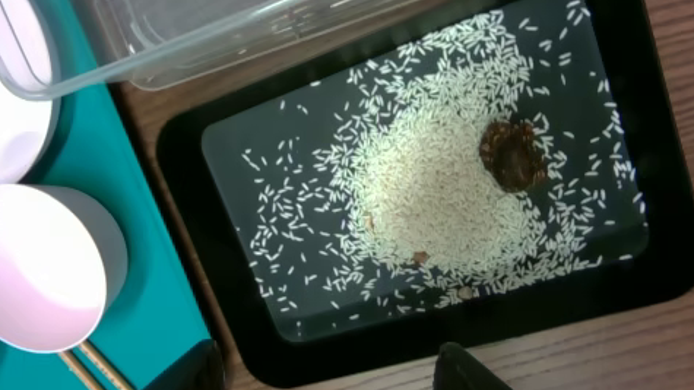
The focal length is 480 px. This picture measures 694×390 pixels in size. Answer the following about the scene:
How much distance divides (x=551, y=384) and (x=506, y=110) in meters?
0.18

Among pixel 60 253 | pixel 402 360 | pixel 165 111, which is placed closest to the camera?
pixel 402 360

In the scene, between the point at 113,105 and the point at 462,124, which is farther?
the point at 113,105

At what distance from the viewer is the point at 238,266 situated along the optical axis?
12.85 inches

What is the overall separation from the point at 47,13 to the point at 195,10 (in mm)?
100

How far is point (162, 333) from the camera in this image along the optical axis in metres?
0.35

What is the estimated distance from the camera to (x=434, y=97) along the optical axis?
28.6 centimetres

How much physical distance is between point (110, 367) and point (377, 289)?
0.23m

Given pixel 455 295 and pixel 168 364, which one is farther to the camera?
pixel 168 364

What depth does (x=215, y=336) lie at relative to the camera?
346 millimetres

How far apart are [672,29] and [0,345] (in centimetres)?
52.9

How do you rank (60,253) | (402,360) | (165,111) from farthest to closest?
(60,253)
(165,111)
(402,360)

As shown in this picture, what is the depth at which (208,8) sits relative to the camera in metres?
0.29

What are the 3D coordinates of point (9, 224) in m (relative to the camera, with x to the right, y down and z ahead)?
(-0.242, 0.021, 0.327)

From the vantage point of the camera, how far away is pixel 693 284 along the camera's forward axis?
25.0 centimetres

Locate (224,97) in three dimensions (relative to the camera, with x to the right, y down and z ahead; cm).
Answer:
(-7.9, -6.3, 30.1)

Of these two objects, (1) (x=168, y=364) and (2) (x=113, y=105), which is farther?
(1) (x=168, y=364)

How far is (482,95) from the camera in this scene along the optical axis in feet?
0.92

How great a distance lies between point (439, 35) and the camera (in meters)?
0.28

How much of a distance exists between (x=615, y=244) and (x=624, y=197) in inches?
1.14

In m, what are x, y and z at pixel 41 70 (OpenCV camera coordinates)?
(-0.208, -0.085, 0.312)

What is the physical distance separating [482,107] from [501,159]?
3.4cm

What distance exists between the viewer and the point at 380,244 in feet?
1.02
